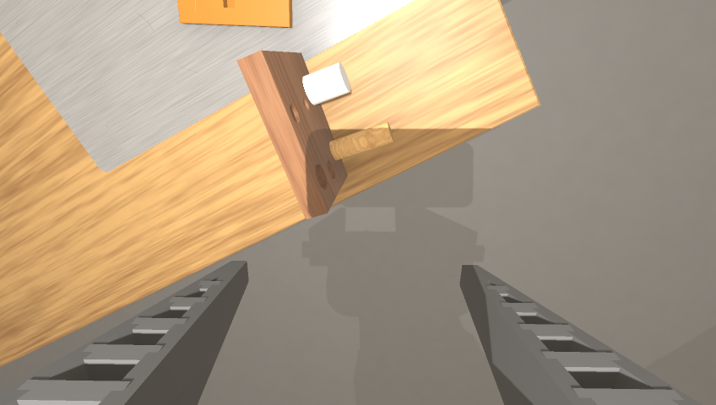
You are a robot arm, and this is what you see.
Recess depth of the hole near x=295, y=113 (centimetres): 0.4
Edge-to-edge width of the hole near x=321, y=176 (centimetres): 2.3
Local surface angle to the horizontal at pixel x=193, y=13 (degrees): 0
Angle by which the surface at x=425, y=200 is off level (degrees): 0
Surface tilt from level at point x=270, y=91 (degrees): 0
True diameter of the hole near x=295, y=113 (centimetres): 1.6
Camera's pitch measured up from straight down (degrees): 23
